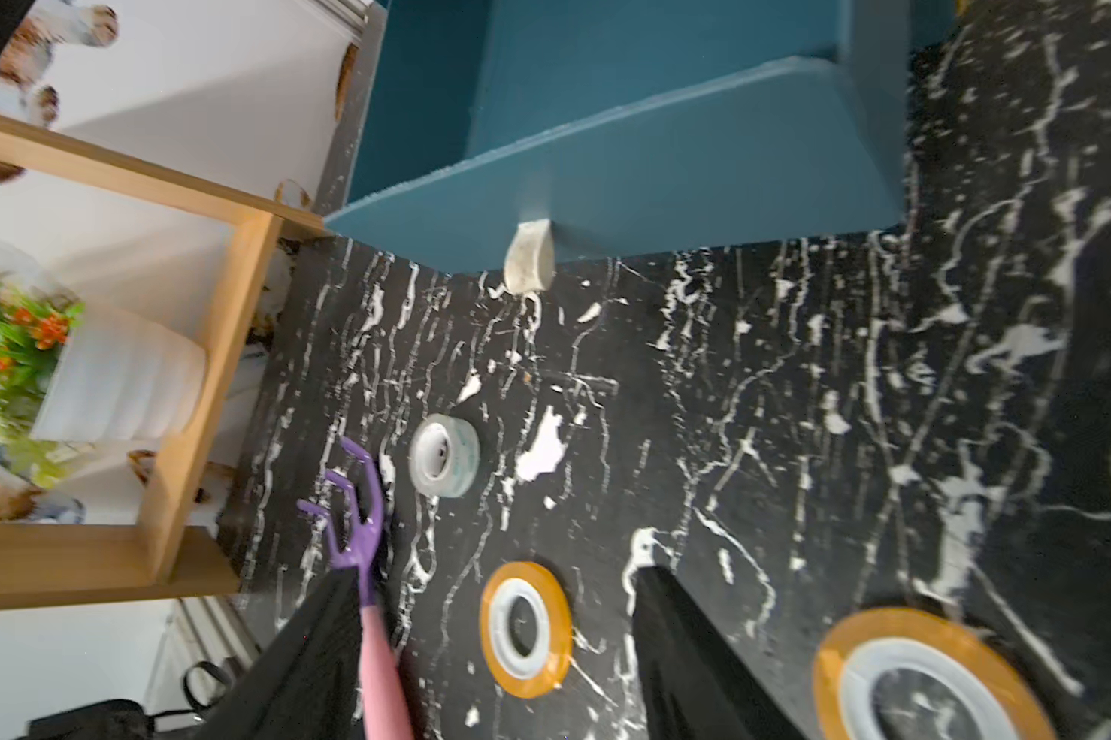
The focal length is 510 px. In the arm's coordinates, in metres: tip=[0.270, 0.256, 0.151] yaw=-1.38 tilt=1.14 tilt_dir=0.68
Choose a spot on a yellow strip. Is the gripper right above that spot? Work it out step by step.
Yellow strip: pixel (527, 572)
Going straight down, the gripper lands at: (776, 588)
Gap right in the image ≈ -0.116 m
Gap up in the image ≈ 0.005 m
Image right, in the arm's axes = (cos(yaw), sin(yaw)) = (cos(-1.38), sin(-1.38)) = (0.190, -0.982)
Image up, in the arm's axes = (-sin(yaw), cos(yaw)) = (0.982, 0.190)
Move = gap right * image right + gap up * image up = -0.116 * (0.190, -0.982) + 0.005 * (0.982, 0.190) = (-0.017, 0.115) m
Goal = tip + move = (0.270, 0.256) + (-0.017, 0.115) = (0.253, 0.371) m
Length of the move = sqrt((-0.017)^2 + 0.115^2) = 0.116 m
Lined up (within 0.02 m)? 0.116 >= 0.02, so no
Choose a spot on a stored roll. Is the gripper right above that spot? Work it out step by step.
Stored roll: pixel (527, 672)
Going straight down, the gripper lands at: (776, 588)
Gap right in the image ≈ -0.119 m
Gap up in the image ≈ -0.034 m
Image right, in the arm's axes = (cos(yaw), sin(yaw)) = (cos(-1.38), sin(-1.38)) = (0.190, -0.982)
Image up, in the arm's axes = (-sin(yaw), cos(yaw)) = (0.982, 0.190)
Move = gap right * image right + gap up * image up = -0.119 * (0.190, -0.982) + (-0.034) * (0.982, 0.190) = (-0.056, 0.110) m
Goal = tip + move = (0.270, 0.256) + (-0.056, 0.110) = (0.214, 0.366) m
Length of the move = sqrt((-0.056)^2 + 0.110^2) = 0.123 m
Lined up (within 0.02 m)? 0.123 >= 0.02, so no
